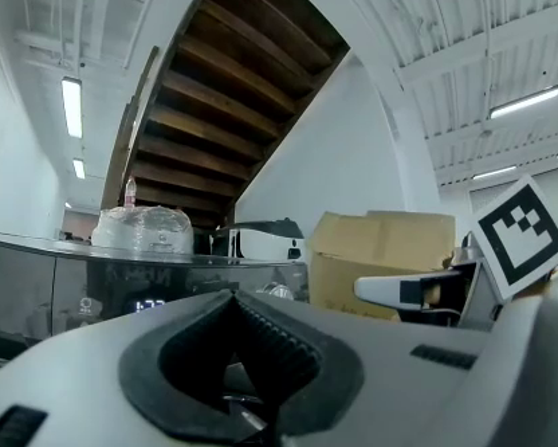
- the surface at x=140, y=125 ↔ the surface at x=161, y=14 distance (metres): 0.828
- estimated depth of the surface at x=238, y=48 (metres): 1.094
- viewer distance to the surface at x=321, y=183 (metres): 1.685
